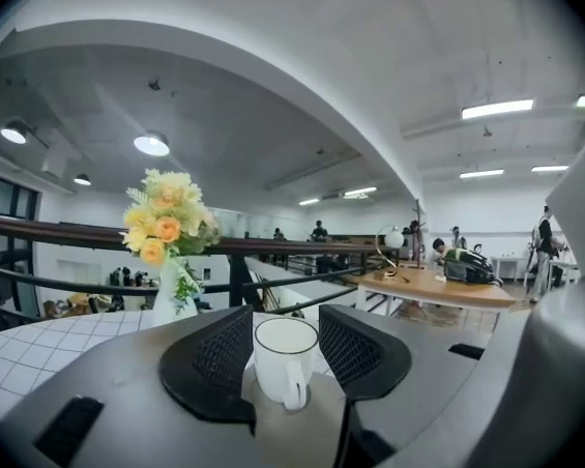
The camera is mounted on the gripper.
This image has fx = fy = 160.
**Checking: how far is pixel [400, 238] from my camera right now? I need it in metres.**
Roughly 1.0m.

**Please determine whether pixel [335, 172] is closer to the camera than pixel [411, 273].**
No.

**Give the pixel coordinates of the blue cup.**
Not in view.

